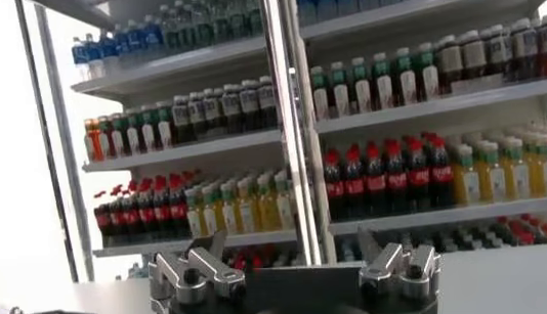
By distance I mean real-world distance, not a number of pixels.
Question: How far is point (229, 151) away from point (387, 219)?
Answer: It's about 0.77 meters.

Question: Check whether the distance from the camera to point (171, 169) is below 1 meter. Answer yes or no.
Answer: no

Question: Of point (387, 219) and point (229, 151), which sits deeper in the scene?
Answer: My answer is point (229, 151).

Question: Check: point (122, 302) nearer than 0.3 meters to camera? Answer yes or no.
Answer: no

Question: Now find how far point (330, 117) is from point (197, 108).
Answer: The distance is about 0.50 meters.

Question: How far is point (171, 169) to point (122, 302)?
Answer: Roughly 1.05 meters.

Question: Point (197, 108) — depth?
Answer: I'd estimate 1.31 meters.

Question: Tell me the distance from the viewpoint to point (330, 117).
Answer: Estimated at 1.20 meters.

